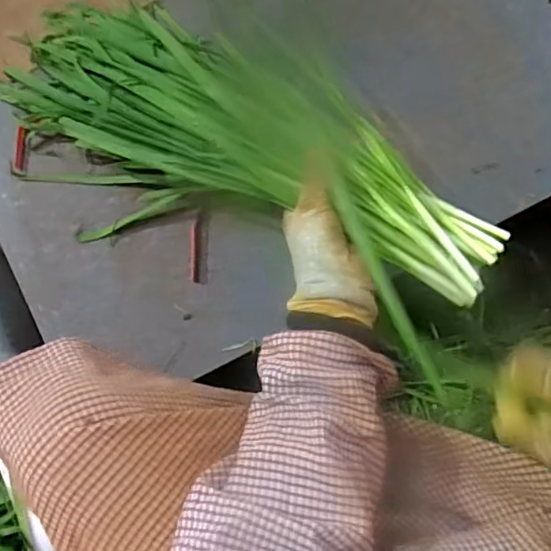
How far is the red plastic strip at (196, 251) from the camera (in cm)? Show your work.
Opposite edges: (197, 219), (194, 282)
Actual size ~ 6.3 cm
Apparent size = sqrt((197 - 194)**2 + (282 - 219)**2) = 63 px
Focal length ~ 580 px
Distance from the camera = focal length * actual size / apparent size = 580 * 6.3 / 63 = 58.0 cm
